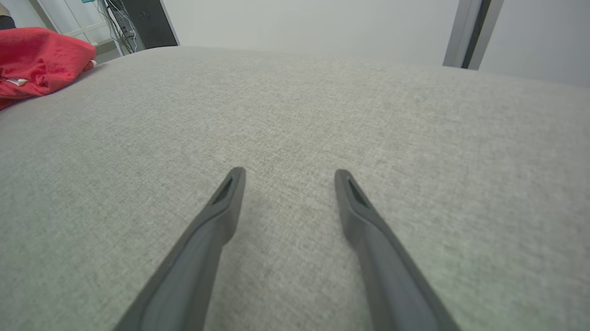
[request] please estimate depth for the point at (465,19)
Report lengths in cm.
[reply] 39.7cm
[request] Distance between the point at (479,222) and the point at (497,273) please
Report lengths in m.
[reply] 0.020m
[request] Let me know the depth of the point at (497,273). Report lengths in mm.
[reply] 74mm
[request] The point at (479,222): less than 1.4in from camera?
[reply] no
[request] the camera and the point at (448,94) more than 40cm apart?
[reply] no
